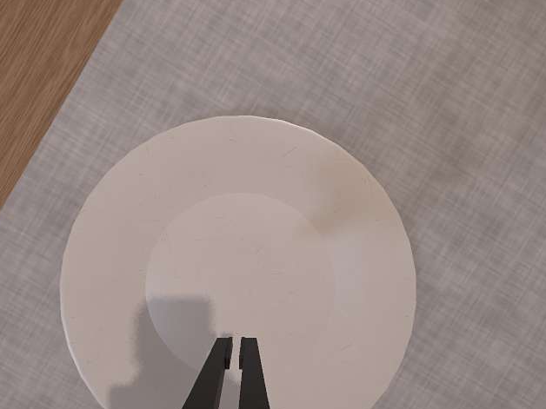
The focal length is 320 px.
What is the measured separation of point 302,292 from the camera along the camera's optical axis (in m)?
0.24

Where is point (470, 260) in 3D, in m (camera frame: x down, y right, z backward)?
(0.044, 0.154, -0.255)

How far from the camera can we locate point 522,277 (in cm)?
25.8

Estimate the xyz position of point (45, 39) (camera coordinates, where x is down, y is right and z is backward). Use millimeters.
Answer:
(-481, -664, -886)

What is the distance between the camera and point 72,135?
229 millimetres

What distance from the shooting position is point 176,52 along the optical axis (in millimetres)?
234

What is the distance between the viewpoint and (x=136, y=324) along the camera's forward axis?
0.23m

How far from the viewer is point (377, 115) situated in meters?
0.25

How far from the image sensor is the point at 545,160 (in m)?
0.26

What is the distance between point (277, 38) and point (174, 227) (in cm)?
16.2

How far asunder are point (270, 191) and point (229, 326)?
0.353 ft

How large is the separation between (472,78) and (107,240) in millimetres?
299

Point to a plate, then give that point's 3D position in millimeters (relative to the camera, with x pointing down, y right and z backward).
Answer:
(238, 270), at (50, -27, -237)

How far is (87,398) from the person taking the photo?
235 millimetres

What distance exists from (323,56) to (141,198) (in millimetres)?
173
